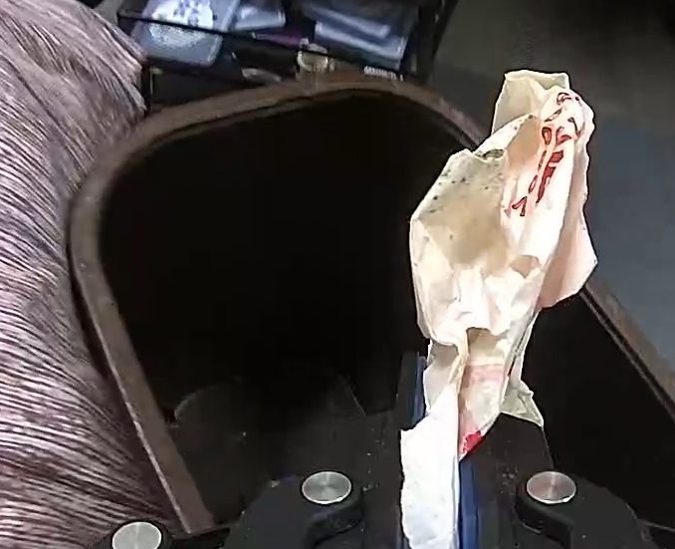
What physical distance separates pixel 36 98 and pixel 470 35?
1.51m

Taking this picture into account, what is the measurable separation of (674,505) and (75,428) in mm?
245

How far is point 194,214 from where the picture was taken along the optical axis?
1.033ft

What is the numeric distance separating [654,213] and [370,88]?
1.18 m

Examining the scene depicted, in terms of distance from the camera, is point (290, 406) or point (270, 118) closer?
point (270, 118)

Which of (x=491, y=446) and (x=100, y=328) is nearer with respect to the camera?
(x=491, y=446)

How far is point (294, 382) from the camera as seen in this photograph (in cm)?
53.0

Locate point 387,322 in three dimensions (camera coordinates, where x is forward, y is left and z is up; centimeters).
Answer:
(44.5, -3.6, -3.5)

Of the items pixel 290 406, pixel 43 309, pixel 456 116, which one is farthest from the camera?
pixel 290 406

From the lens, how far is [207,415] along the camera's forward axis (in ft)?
1.66

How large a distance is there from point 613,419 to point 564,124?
8.80 inches

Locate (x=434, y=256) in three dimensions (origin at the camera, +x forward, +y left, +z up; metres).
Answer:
(0.101, -0.016, 0.003)

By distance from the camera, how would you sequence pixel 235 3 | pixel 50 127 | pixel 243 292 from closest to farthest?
pixel 50 127 < pixel 243 292 < pixel 235 3

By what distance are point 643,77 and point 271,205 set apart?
166.9cm

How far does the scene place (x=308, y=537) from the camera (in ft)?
0.24

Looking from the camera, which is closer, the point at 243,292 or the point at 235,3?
the point at 243,292

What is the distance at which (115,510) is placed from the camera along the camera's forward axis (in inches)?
6.87

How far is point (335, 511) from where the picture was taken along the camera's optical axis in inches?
3.07

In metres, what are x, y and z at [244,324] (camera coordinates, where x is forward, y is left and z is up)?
(0.454, 0.070, -0.037)

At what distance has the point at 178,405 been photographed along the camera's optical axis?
1.647 feet

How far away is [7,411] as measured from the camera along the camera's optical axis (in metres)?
0.15

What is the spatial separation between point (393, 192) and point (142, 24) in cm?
39.4

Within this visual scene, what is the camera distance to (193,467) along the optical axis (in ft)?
1.58
